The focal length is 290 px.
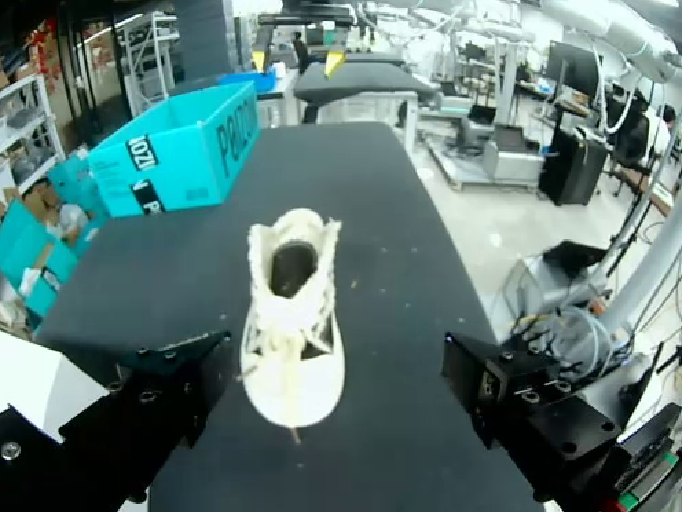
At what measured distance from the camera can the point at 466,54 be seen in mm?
2644

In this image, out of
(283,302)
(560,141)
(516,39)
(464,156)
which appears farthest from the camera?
(464,156)

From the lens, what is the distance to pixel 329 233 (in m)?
0.281

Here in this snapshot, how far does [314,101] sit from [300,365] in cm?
132.1

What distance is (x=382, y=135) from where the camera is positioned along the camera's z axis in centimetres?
73.3

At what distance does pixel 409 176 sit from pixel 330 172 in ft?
0.520

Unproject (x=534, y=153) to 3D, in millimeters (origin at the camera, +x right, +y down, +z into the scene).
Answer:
(1469, -745, 1747)

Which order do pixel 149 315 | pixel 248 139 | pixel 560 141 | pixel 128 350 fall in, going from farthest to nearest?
1. pixel 560 141
2. pixel 248 139
3. pixel 149 315
4. pixel 128 350

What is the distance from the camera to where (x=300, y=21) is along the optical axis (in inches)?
12.00

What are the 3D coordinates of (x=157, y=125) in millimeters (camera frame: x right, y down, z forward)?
(-525, -362, 647)

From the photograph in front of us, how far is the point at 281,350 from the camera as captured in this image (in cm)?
23.3

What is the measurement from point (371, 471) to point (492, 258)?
1446 millimetres

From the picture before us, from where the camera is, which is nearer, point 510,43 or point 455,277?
point 455,277

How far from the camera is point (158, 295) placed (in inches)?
13.32

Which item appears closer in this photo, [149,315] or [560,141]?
[149,315]

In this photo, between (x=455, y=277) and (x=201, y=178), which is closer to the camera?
(x=455, y=277)

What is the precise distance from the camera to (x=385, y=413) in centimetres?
24.2

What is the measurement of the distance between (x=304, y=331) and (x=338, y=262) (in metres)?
0.160

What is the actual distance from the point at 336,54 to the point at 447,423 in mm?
447

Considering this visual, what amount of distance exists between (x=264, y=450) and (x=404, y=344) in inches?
7.03

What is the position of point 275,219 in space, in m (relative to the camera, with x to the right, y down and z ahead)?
(-0.105, -0.058, 0.456)

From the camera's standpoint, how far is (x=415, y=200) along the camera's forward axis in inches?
19.56

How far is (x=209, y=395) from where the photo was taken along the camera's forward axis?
82 millimetres
